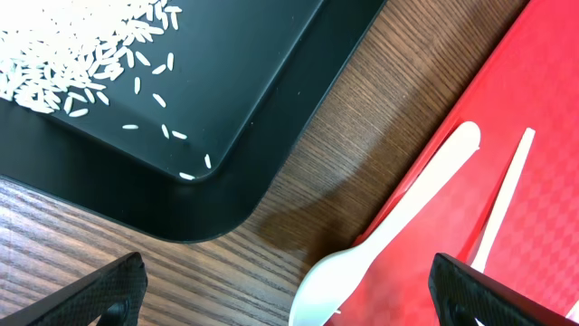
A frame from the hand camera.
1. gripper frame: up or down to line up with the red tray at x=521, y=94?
up
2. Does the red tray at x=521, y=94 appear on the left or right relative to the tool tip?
right
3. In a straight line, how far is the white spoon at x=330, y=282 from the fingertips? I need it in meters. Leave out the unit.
0.062
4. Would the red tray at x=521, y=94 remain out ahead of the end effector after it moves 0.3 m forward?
no
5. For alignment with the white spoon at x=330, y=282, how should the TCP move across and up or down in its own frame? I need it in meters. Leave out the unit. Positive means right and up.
[0.021, -0.046]
